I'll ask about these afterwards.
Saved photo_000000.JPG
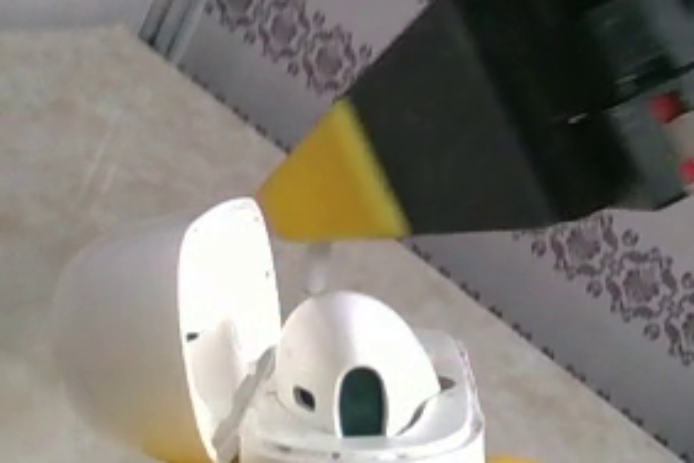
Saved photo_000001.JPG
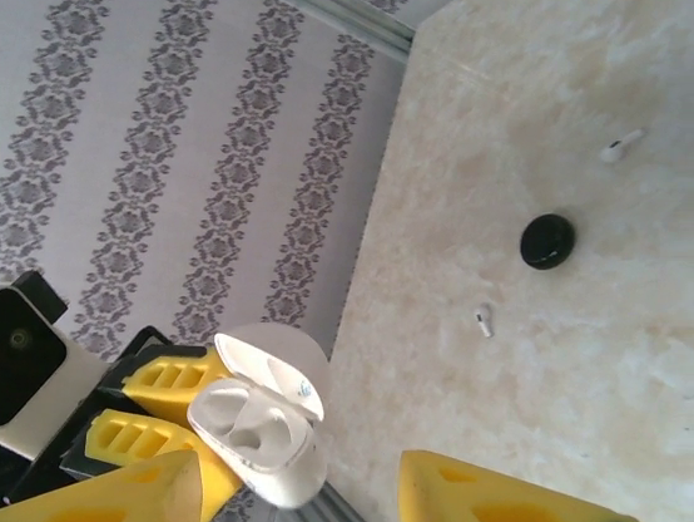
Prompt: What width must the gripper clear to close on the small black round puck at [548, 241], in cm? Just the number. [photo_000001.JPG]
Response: 4.5

